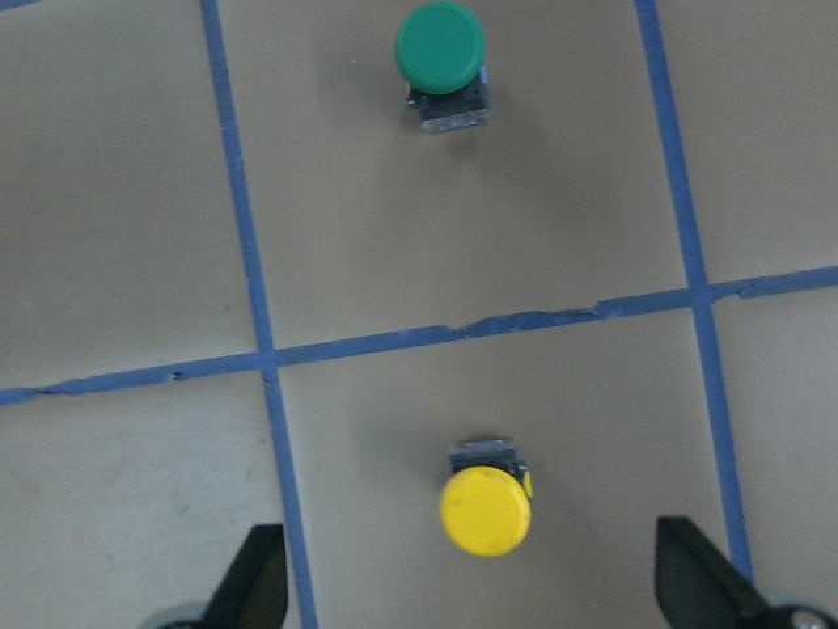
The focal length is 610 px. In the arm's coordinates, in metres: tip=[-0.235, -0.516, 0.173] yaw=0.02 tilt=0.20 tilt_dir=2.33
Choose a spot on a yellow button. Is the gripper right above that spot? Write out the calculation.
Yellow button: pixel (485, 507)
Going straight down, the gripper lands at: (489, 432)
Offset right in the image ≈ 0.001 m
Offset up in the image ≈ -0.020 m
Image right, in the arm's axes = (cos(yaw), sin(yaw)) = (cos(0.02), sin(0.02)) = (1.000, 0.020)
Image up, in the arm's axes = (-sin(yaw), cos(yaw)) = (-0.020, 1.000)
Move = offset right × image right + offset up × image up = 0.001 × (1.000, 0.020) + (-0.020) × (-0.020, 1.000) = (0.001, -0.020) m
Target = tip + move = (-0.235, -0.516) + (0.001, -0.020) = (-0.234, -0.536) m
Length of the move = √(0.001² + (-0.020)²) = 0.02002 m
Lined up (within 0.02 m)? 0.02002 ≥ 0.02, so no
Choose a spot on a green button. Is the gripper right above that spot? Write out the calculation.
Green button: pixel (440, 49)
Going straight down, the gripper lands at: (489, 432)
Offset right in the image ≈ -0.013 m
Offset up in the image ≈ 0.170 m
Image right, in the arm's axes = (cos(yaw), sin(yaw)) = (cos(0.02), sin(0.02)) = (1.000, 0.020)
Image up, in the arm's axes = (-sin(yaw), cos(yaw)) = (-0.020, 1.000)
Move = offset right × image right + offset up × image up = -0.013 × (1.000, 0.020) + 0.170 × (-0.020, 1.000) = (-0.016, 0.170) m
Target = tip + move = (-0.235, -0.516) + (-0.016, 0.170) = (-0.251, -0.346) m
Length of the move = √((-0.016)² + 0.170²) = 0.171 m
Lined up (within 0.02 m)? 0.171 ≥ 0.02, so no
